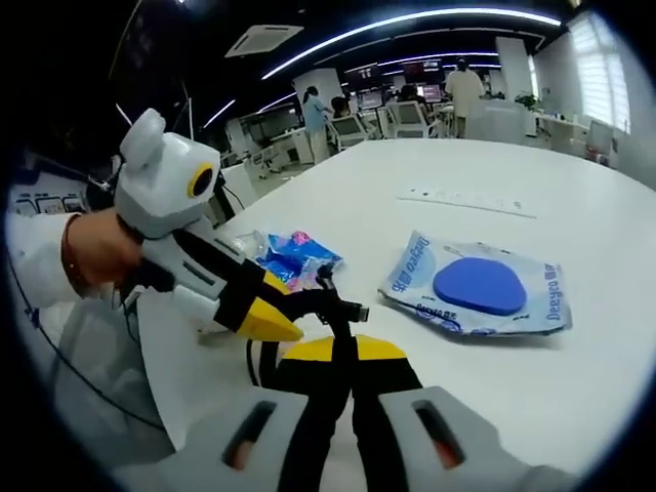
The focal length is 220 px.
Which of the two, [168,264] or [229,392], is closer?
[168,264]

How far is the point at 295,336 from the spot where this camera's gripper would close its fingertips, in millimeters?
50

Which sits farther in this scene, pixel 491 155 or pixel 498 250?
pixel 491 155

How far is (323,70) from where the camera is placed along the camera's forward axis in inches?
176.88

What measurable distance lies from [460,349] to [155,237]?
268 mm

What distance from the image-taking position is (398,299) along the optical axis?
8.48 inches

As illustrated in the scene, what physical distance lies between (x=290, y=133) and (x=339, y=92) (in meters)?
2.269

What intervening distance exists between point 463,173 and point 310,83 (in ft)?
19.235

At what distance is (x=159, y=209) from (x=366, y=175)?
0.559 m

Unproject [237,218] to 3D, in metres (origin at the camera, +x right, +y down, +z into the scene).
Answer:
(-0.306, -0.062, 0.597)

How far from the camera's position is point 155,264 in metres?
0.101

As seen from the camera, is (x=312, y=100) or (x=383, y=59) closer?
(x=312, y=100)

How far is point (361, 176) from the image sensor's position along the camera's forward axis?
0.596 meters

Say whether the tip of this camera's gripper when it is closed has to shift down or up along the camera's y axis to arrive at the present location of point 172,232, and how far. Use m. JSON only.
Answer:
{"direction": "up", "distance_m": 0.061}

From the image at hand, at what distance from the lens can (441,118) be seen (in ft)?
7.897

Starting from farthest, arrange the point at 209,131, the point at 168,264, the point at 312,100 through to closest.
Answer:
the point at 209,131, the point at 312,100, the point at 168,264

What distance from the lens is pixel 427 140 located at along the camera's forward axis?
2.675 ft

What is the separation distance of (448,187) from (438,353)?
36.8 centimetres

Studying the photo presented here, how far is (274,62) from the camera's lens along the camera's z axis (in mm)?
3476

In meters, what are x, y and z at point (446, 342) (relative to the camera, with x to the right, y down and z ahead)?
(0.103, 0.099, 0.172)

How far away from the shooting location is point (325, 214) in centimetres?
45.6

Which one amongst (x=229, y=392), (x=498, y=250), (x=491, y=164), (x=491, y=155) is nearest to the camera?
(x=229, y=392)

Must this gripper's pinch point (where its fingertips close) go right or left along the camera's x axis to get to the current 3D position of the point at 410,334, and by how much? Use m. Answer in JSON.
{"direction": "right", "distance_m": 0.060}

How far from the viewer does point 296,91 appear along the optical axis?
4.677 metres

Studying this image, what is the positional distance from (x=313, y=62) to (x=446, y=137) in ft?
13.815

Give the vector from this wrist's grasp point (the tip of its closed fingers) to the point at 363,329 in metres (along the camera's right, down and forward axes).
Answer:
(0.015, 0.040, 0.086)

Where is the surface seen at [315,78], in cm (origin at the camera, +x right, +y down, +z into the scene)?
(-63.7, -431.8, 457.4)
